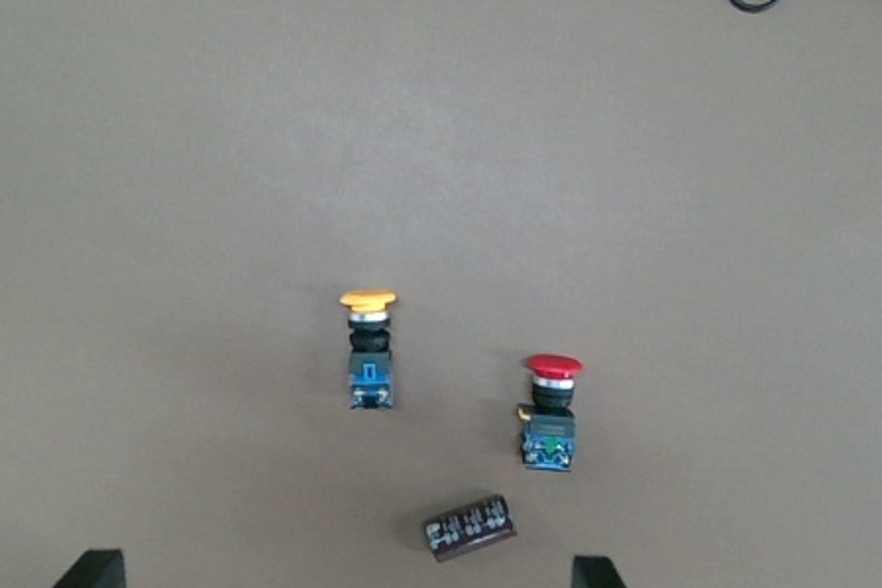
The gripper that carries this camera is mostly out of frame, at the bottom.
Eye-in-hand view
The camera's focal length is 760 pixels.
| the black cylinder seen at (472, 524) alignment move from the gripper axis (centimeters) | right 6.1, down 14.2 |
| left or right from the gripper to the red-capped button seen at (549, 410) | right |
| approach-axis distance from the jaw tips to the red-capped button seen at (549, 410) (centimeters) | 36.7 |
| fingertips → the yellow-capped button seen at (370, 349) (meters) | 0.363 |
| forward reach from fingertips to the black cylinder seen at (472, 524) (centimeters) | 35.8 |
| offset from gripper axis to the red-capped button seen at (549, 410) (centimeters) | right 11.5, down 6.2 |
